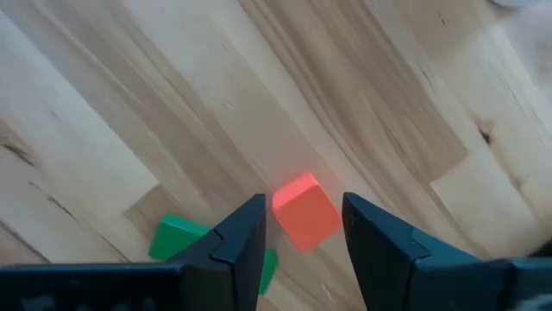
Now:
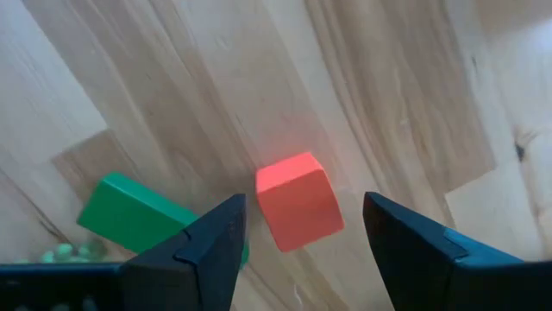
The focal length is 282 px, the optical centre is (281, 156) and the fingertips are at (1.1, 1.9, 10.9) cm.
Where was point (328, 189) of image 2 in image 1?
[325, 198]
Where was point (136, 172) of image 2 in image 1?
[184, 211]
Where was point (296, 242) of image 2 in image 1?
[311, 242]
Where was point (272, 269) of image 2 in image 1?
[299, 270]
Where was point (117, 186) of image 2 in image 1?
[172, 223]
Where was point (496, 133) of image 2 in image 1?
[460, 126]
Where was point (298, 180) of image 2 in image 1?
[301, 196]
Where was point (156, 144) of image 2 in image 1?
[195, 188]
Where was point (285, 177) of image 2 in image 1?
[292, 195]
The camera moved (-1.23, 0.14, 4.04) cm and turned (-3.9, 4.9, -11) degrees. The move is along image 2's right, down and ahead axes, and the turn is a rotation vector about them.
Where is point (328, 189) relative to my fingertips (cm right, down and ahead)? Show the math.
Match in image 1: (325, 198)
Lens distortion: small
With the camera's turn undone = (325, 198) rotated by (3.9, -4.9, 11) degrees = (294, 184)
Disparity in x = 294 - 328 = -34 px
Pixels from centre = 294 - 281 = 13 px
Depth = (focal length × move right - pixels from centre × move ahead) / disparity = (282 × (-1.23) - 13 × 4.04) / (-34) = (-346.86 - 52.52) / (-34) = -399.38 / (-34) = 11.7 cm
Right of the camera = (x - centre x) × depth / focal length = (328 - 281) × 11.7 / 282 = 1.9 cm
Down from the camera = (y - centre y) × depth / focal length = (189 - 156) × 11.7 / 282 = 1.4 cm
From the fingertips = (right, down, depth) - fingertips = (1.9, 1.4, 11.7) - (1.1, 1.9, 10.9) = (0.8, -0.5, 0.8) cm
Between the fingers? maybe
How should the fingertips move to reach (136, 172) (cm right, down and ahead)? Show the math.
Match in image 1: (184, 211)
Lens distortion: small
With the camera's turn undone = (184, 211) rotated by (3.9, -4.9, 11) degrees = (150, 171)
Disparity in x = 150 - 136 = 14 px
Pixels from centre = 150 - 281 = -131 px
Depth = (focal length × move right - pixels from centre × move ahead) / disparity = (282 × (-1.23) - (-131) × 4.04) / 14 = (-346.86 - (-529.24)) / 14 = 182.38 / 14 = 13.0 cm
Right of the camera = (x - centre x) × depth / focal length = (136 - 281) × 13.0 / 282 = -6.7 cm
Down from the camera = (y - centre y) × depth / focal length = (172 - 156) × 13.0 / 282 = 0.7 cm
From the fingertips = (right, down, depth) - fingertips = (-6.7, 0.7, 13.0) - (1.1, 1.9, 10.9) = (-7.8, -1.2, 2.1) cm
Between the fingers? no
